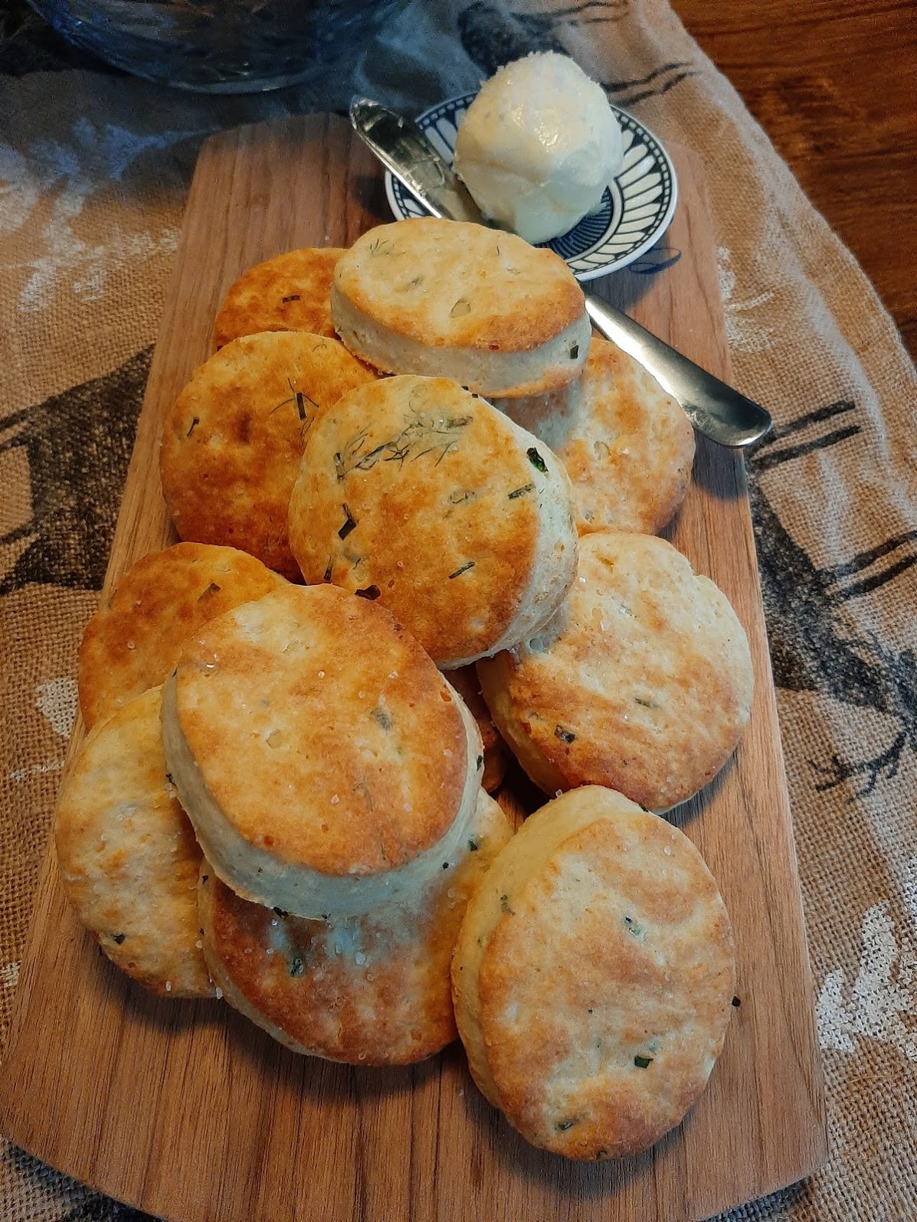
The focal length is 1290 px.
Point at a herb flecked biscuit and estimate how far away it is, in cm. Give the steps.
Pixel: (596, 977)
Endpoints: (584, 1156), (603, 789)
Size in the image = sqrt((603 - 584)^2 + (1156 - 789)^2) = 367 px
Real size ≈ 8.0 cm
Distance = focal length * real size / size in the image = 1290 * 8.0 / 367 = 28.1 cm
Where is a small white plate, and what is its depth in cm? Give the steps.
Pixel: (620, 200)
Endpoints: (385, 171), (672, 215)
Size in the image = sqrt((672 - 385)^2 + (215 - 171)^2) = 290 px
Real size ≈ 9.2 cm
Distance = focal length * real size / size in the image = 1290 * 9.2 / 290 = 40.9 cm
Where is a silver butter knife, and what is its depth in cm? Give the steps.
Pixel: (610, 321)
Endpoints: (350, 109), (757, 439)
Size in the image = sqrt((757 - 350)^2 + (439 - 109)^2) = 524 px
Real size ≈ 15.6 cm
Distance = focal length * real size / size in the image = 1290 * 15.6 / 524 = 38.4 cm
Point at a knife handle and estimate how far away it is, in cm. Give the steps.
Pixel: (683, 379)
Endpoints: (586, 301), (757, 438)
Size in the image = sqrt((757 - 586)^2 + (438 - 301)^2) = 219 px
Real size ≈ 6.4 cm
Distance = focal length * real size / size in the image = 1290 * 6.4 / 219 = 37.7 cm
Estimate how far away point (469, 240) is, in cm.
33.1
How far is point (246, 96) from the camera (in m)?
0.474
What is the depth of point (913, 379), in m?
0.448
